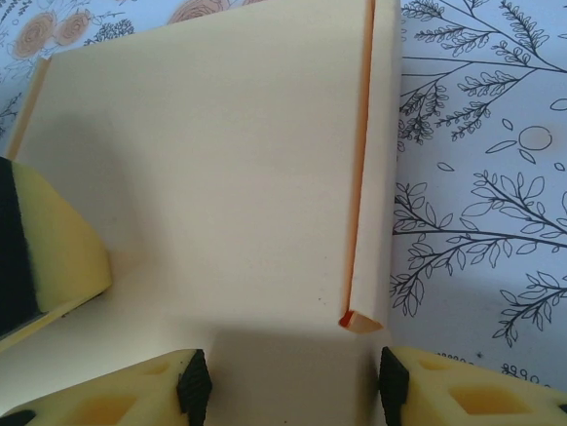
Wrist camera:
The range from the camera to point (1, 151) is 9 inches.
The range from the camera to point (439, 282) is 5 inches.
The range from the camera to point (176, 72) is 6 inches.
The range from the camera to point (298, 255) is 4 inches.
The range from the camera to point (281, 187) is 5 inches.
